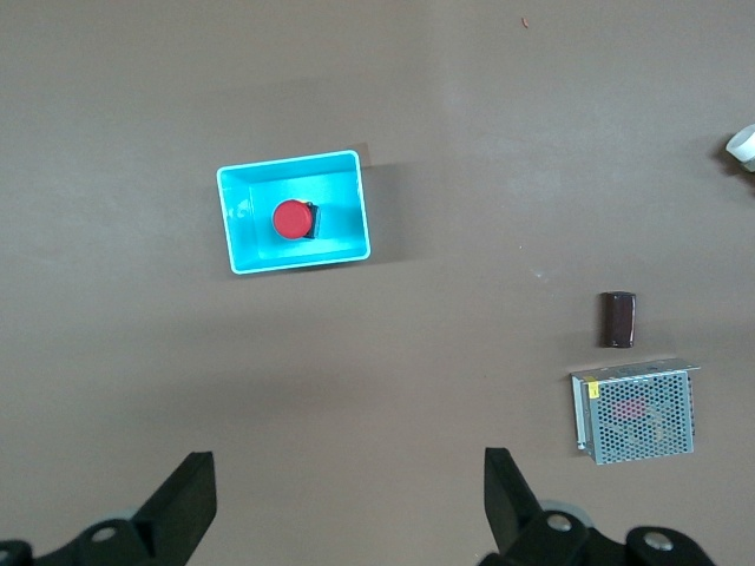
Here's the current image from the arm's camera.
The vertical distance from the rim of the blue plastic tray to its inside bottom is 71 millimetres.
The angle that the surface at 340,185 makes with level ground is 4°.
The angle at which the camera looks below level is 83°.
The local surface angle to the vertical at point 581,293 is 90°.
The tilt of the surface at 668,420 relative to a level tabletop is 1°.
